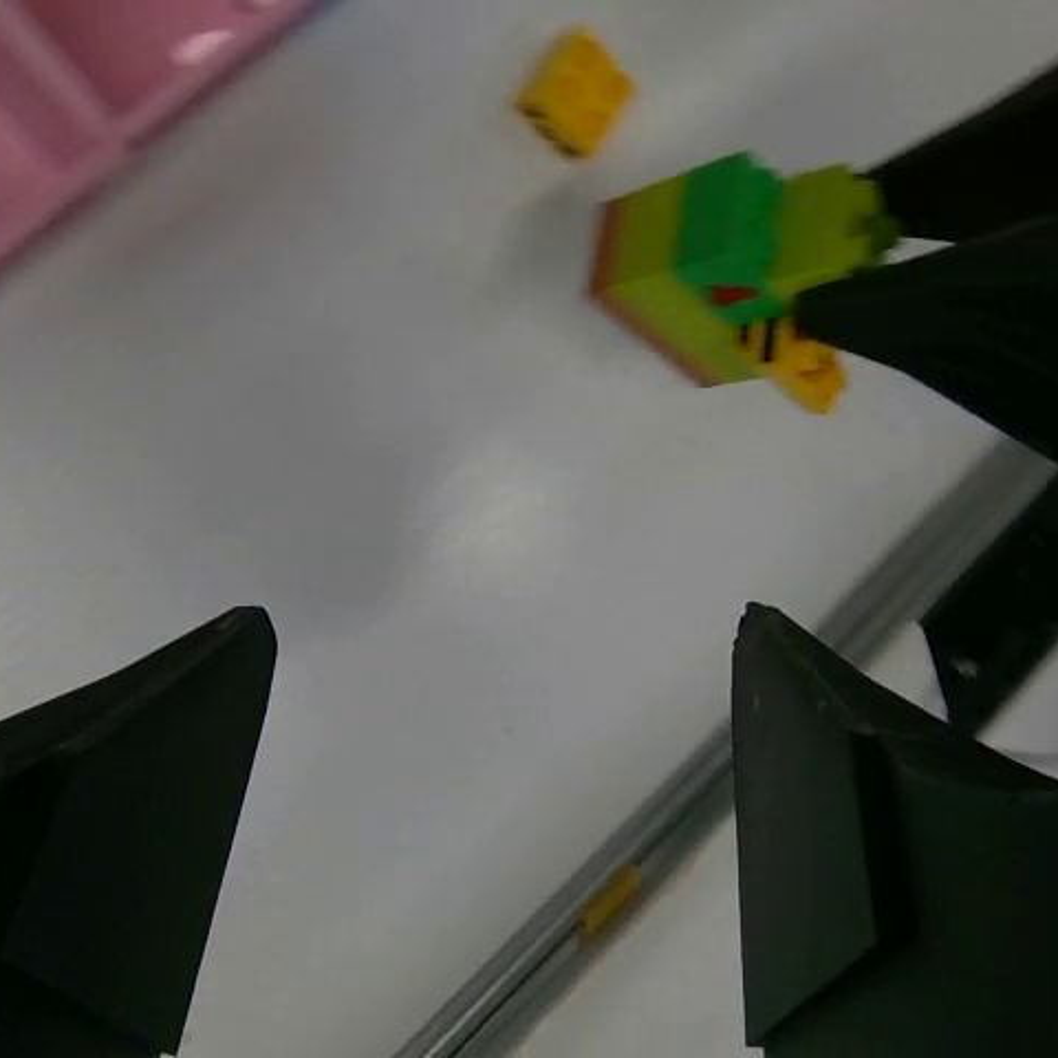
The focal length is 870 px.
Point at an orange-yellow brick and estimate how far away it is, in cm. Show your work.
Position in the image: (576, 93)
Edge pixels: (546, 135), (608, 52)
Size in the image = √((608 − 546)² + (135 − 52)²) = 104 px
Physical size ≈ 3.5 cm
Distance = focal length × physical size ÷ size in the image = 870 × 3.5 ÷ 104 = 29.3 cm
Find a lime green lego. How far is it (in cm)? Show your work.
Position in the image: (836, 230)
Edge pixels: (778, 244), (880, 202)
Size in the image = √((880 − 778)² + (244 − 202)²) = 110 px
Physical size ≈ 2.9 cm
Distance = focal length × physical size ÷ size in the image = 870 × 2.9 ÷ 110 = 22.9 cm
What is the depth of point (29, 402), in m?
0.252
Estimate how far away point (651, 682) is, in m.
0.400
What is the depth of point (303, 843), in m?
0.324
